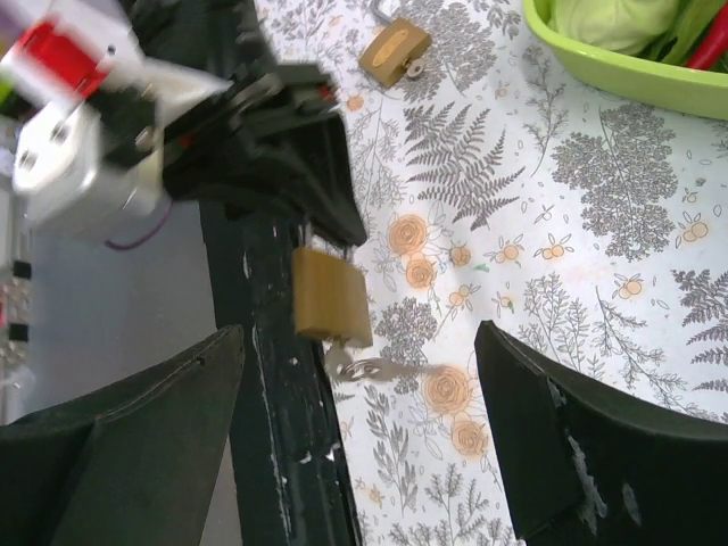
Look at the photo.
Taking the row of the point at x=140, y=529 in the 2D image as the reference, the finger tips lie above it.
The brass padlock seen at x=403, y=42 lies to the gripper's right.
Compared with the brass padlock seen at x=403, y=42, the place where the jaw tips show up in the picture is lower.
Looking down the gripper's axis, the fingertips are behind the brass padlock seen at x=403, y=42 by 402 mm.
